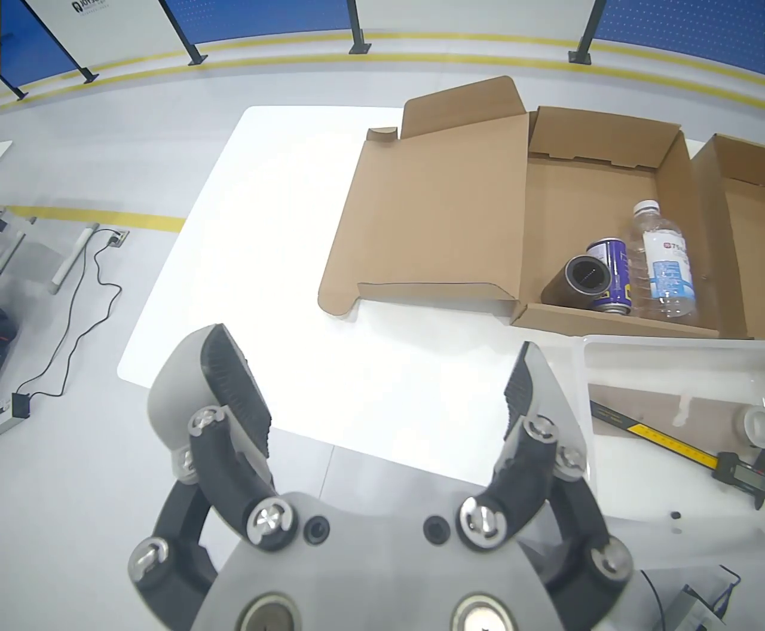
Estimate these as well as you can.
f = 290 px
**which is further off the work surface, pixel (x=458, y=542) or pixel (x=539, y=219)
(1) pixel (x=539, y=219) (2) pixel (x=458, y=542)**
2

